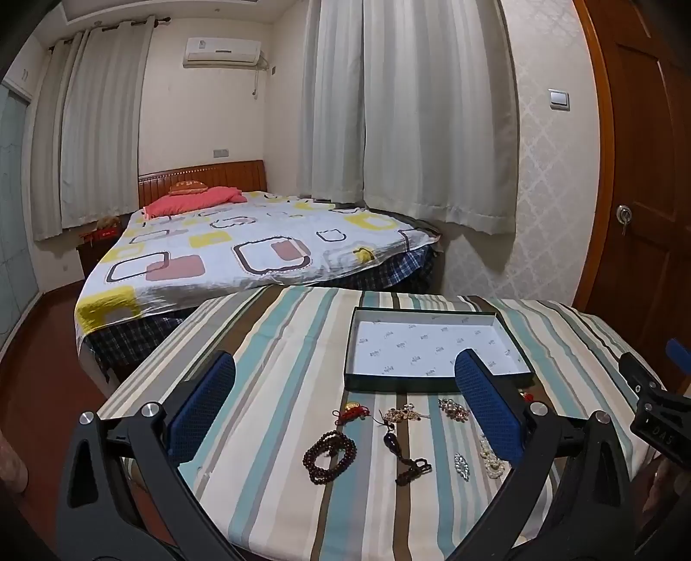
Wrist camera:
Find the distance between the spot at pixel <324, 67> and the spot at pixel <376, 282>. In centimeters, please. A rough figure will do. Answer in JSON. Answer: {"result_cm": 152}
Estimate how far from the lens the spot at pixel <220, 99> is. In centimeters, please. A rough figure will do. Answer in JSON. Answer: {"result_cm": 211}
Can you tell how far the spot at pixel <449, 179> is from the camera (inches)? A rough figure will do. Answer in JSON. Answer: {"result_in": 43}
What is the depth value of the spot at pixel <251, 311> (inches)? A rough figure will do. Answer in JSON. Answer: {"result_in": 24}
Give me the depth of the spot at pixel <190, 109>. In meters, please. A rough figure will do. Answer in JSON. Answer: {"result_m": 1.95}
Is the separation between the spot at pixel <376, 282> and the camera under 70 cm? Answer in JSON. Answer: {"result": false}
